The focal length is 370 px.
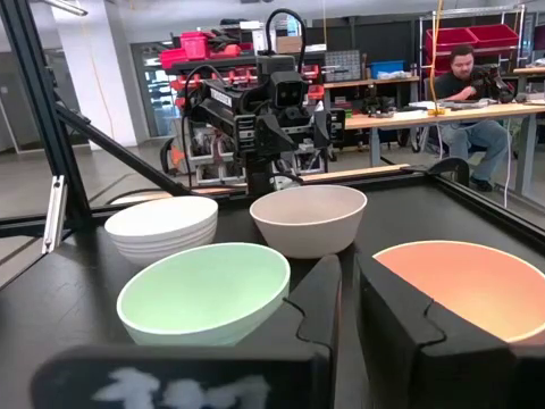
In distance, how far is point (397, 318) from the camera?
0.214 ft

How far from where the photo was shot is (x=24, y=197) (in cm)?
343.2

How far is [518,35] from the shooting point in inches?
134.78

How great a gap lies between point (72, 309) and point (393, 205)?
0.511 m

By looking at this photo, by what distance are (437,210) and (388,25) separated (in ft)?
13.416

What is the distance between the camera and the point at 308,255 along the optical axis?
1.591ft

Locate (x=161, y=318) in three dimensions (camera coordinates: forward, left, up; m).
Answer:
(0.358, 0.104, -0.108)

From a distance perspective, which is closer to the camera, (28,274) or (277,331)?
(277,331)

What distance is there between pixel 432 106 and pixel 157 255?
2.496m

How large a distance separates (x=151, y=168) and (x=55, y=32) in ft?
16.597

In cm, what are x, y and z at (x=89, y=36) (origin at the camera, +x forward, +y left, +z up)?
(472.9, 223.5, 206.0)

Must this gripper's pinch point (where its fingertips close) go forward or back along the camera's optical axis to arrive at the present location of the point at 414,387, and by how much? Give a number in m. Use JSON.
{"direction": "back", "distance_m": 0.050}

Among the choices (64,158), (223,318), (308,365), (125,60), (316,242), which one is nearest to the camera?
(308,365)

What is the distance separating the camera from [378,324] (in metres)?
0.077

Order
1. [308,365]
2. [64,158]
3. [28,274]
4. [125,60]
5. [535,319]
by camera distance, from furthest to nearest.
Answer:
1. [125,60]
2. [64,158]
3. [28,274]
4. [535,319]
5. [308,365]

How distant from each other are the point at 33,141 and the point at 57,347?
19.115 feet

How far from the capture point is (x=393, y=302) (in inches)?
2.80

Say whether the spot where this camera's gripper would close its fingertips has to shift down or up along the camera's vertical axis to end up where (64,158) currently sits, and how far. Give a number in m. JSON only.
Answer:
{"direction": "up", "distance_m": 0.103}

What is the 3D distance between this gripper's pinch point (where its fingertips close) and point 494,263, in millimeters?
268

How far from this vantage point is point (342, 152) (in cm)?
400.2

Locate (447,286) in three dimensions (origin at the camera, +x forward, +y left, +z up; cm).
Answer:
(33.5, -16.9, -7.9)

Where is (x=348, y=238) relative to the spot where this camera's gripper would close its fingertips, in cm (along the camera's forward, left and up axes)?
(38.2, -8.2, -2.7)

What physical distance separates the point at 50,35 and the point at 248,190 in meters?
5.154

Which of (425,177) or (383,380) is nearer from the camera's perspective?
(383,380)

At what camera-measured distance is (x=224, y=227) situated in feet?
2.128

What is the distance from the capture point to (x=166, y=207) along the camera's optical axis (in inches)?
22.32
